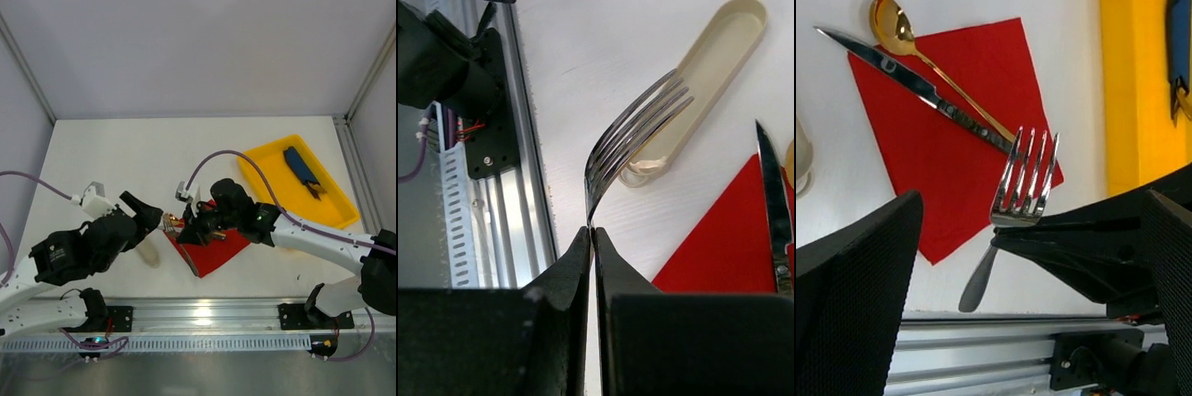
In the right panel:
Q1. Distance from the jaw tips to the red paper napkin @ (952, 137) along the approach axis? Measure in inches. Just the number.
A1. 7.6

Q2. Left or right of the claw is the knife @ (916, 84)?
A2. left

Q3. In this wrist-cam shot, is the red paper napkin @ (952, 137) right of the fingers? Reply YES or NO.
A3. NO

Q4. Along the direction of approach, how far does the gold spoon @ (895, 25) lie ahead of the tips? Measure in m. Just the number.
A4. 0.224

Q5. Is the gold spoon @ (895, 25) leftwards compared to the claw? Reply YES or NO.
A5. YES

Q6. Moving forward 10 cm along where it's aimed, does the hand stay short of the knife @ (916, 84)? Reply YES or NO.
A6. YES

